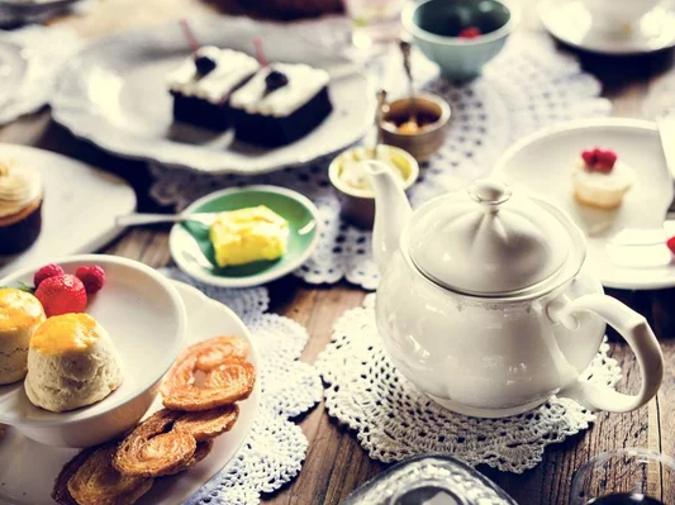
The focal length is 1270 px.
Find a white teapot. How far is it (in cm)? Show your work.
Location: (495, 301)
Edge pixels: (376, 223), (647, 400)
Apparent size = sqrt((647 - 376)^2 + (400 - 223)^2) = 324 px
Physical size: about 20.5 cm
Distance from the camera = focal length * physical size / apparent size = 1270 * 20.5 / 324 = 80.4 cm
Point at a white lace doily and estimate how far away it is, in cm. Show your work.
Location: (462, 156)
Edge pixels: (162, 201), (588, 76)
Apparent size = sqrt((588 - 162)^2 + (201 - 76)^2) = 444 px
Physical size: about 39.6 cm
Distance from the camera = focal length * physical size / apparent size = 1270 * 39.6 / 444 = 113.3 cm
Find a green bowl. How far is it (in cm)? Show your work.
Location: (253, 272)
Edge pixels: (171, 255), (319, 219)
Apparent size = sqrt((319 - 171)^2 + (255 - 219)^2) = 152 px
Physical size: about 12.1 cm
Distance from the camera = focal length * physical size / apparent size = 1270 * 12.1 / 152 = 101.1 cm
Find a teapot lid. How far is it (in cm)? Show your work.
Location: (490, 241)
Edge pixels: (408, 238), (583, 243)
Apparent size = sqrt((583 - 408)^2 + (243 - 238)^2) = 175 px
Physical size: about 11.0 cm
Distance from the camera = focal length * physical size / apparent size = 1270 * 11.0 / 175 = 79.8 cm
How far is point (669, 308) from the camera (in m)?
0.936
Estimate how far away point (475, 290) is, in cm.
78.9
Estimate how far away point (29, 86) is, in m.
1.241
